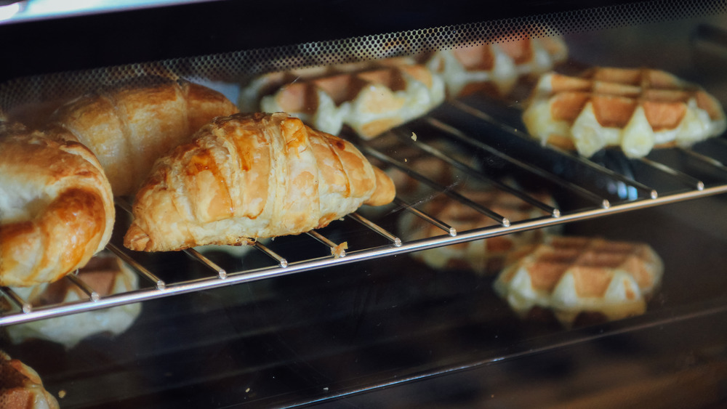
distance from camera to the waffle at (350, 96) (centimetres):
53.1
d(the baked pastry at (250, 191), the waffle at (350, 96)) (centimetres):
8.4
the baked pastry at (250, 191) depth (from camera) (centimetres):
48.4
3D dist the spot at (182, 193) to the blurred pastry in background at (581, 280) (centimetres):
25.5
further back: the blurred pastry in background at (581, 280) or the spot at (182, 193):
blurred pastry in background at (581, 280)
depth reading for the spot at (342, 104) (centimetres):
53.3
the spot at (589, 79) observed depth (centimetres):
57.4
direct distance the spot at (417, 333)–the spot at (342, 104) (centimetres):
15.0
